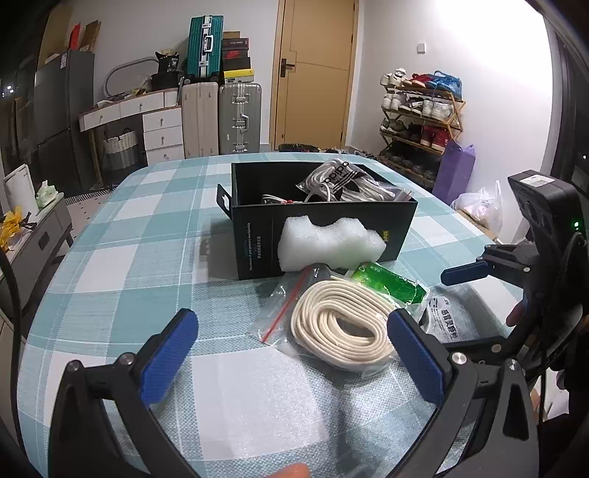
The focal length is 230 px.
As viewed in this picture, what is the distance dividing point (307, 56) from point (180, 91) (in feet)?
4.479

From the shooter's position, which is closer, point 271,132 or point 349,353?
point 349,353

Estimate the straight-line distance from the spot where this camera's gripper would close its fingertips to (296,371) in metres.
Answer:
0.051

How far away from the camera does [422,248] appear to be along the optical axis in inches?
10.48

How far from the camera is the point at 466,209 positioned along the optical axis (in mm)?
1084

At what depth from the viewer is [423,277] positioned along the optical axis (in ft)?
0.724

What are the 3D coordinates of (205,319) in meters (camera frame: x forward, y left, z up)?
(0.161, 0.069, -0.059)

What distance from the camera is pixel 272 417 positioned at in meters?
0.107

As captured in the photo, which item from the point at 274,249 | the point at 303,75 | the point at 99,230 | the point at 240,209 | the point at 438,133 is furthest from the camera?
the point at 303,75

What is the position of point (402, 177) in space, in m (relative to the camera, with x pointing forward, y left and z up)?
(0.520, -0.281, 0.174)

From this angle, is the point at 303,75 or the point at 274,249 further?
the point at 303,75

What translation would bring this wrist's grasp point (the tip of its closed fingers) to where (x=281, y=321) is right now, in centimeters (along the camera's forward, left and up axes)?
(3.4, 0.9, -2.3)

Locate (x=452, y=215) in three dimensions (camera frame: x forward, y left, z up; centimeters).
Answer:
(37.1, -32.1, 5.9)

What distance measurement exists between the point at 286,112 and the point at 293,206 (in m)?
2.394

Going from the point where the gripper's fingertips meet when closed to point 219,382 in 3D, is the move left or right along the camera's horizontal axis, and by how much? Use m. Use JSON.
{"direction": "left", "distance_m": 0.048}

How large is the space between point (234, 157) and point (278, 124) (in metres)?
1.958

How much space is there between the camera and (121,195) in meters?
0.333

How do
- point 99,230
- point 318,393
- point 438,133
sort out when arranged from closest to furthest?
point 318,393 → point 99,230 → point 438,133

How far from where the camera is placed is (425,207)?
15.00 inches

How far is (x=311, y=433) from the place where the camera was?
0.325 feet

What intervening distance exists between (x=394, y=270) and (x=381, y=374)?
12.4 cm

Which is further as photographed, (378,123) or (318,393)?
(378,123)

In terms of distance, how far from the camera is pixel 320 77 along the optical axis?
195.7 cm

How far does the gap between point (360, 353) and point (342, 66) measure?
2.794 meters

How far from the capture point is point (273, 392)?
121 mm

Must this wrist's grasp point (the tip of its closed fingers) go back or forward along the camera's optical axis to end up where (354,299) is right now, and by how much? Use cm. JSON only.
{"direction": "forward", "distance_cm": 2.0}

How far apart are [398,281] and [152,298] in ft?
0.704
